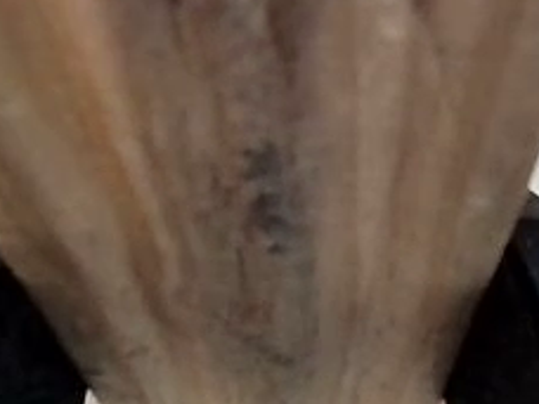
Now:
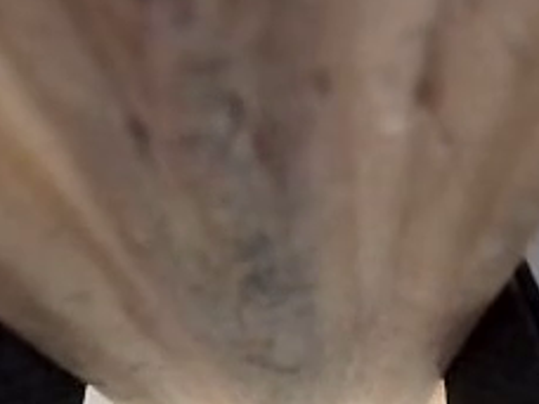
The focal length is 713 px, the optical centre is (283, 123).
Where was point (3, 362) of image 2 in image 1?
on the gripper
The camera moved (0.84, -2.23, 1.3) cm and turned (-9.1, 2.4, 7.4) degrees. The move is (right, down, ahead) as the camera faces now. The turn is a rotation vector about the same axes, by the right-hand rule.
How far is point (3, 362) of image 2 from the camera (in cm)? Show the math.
Match in image 1: it moves with the camera, so can't triangulate
Depth by eye: about 6.4 cm
